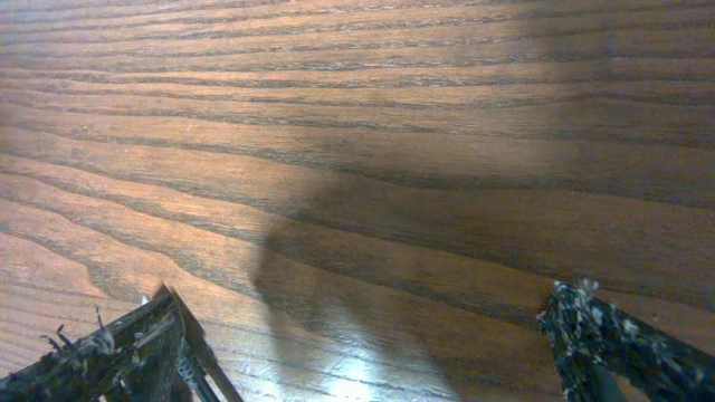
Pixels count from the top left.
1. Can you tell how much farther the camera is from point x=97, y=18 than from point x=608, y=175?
Point x=97, y=18 is farther by 2.7 inches.
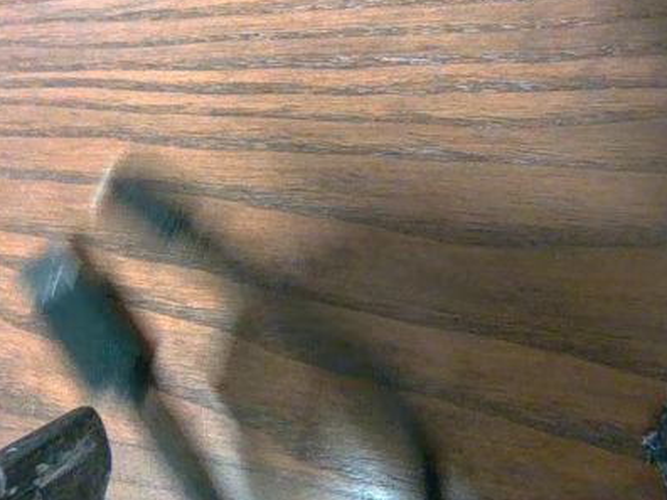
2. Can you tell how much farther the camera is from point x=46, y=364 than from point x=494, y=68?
Point x=46, y=364 is farther by 1.1 inches.
